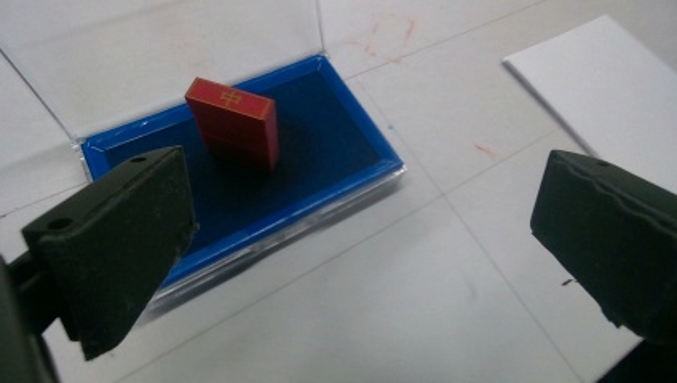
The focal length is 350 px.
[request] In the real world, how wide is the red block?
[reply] around 35 mm
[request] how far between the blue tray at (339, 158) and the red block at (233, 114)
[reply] around 59 mm
